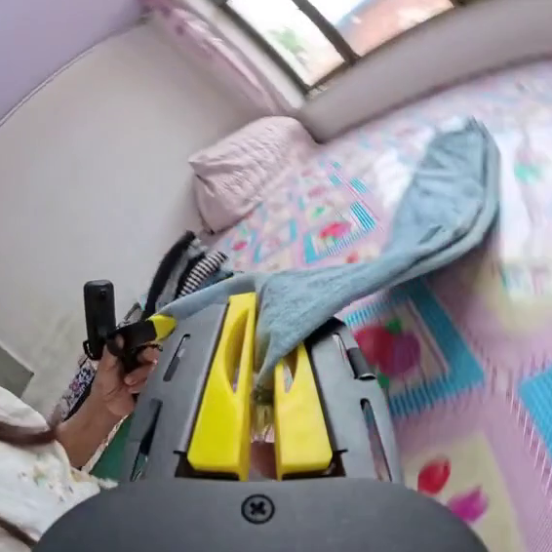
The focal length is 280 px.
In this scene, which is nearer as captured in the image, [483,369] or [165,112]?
[483,369]

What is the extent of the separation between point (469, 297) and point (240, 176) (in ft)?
5.524

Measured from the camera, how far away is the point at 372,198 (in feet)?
2.803

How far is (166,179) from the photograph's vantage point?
1.921m

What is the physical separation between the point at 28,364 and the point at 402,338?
234.0cm

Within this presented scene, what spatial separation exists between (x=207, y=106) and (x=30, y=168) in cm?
141.0

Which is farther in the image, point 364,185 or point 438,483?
point 364,185

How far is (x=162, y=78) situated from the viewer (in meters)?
1.798

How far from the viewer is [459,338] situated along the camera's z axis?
0.341 metres

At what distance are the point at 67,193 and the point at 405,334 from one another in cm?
213.2

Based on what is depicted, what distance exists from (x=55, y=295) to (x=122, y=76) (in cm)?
171.8

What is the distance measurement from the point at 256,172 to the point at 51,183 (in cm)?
145.7

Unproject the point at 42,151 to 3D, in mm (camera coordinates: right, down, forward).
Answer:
(-1625, -932, 1445)

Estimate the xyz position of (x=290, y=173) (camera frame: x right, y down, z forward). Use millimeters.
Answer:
(101, -727, 1905)

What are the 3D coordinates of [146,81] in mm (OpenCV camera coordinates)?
(-976, -1540, 1745)

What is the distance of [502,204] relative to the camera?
459mm

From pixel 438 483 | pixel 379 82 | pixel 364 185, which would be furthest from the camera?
pixel 379 82

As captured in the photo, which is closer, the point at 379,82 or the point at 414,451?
the point at 414,451

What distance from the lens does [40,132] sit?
1416mm

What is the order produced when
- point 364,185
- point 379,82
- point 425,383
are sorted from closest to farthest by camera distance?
1. point 425,383
2. point 364,185
3. point 379,82

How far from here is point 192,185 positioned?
2.021 meters

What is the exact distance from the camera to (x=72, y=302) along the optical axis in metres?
1.652

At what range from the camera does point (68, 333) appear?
164.0 centimetres
